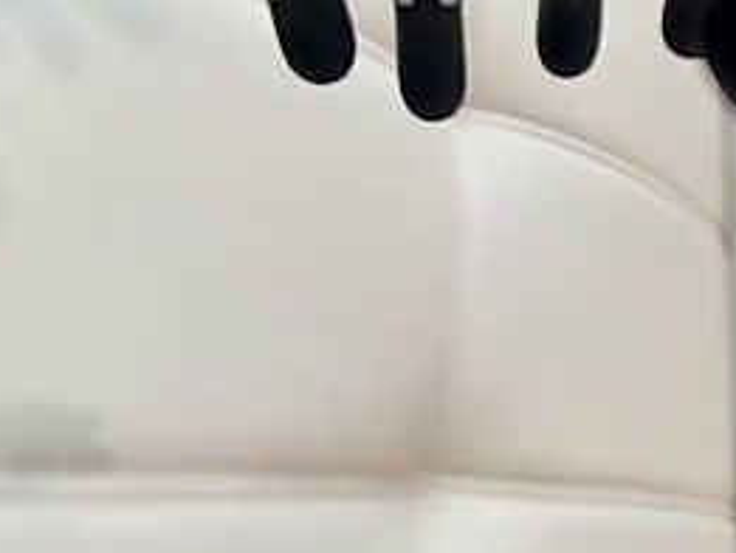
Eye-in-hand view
The range from the camera to pixel (435,337) is 38.7 cm.
Checking pixel (407,379) against pixel (57,551), the one with less depth is pixel (57,551).
From the lens, pixel (427,136) is about 40.5 cm away.
Between pixel (469,198) and pixel (334,540), the one more in the foreground is pixel (334,540).
From the lens, pixel (630,455) is about 46.9 cm away.
